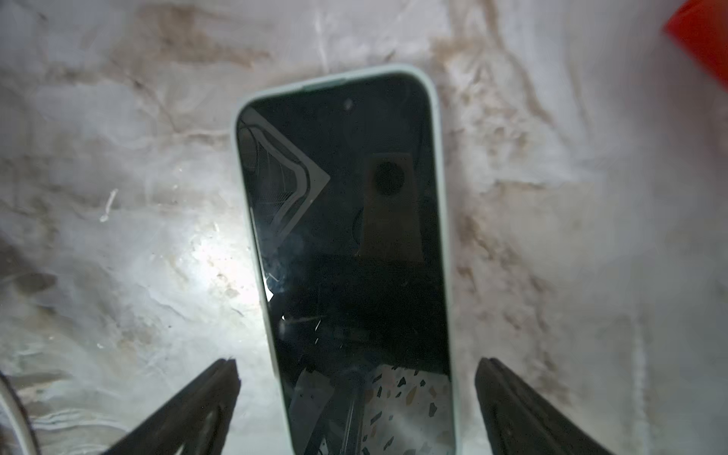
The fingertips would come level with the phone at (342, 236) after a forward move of 23 mm.
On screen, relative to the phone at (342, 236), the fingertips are lower.
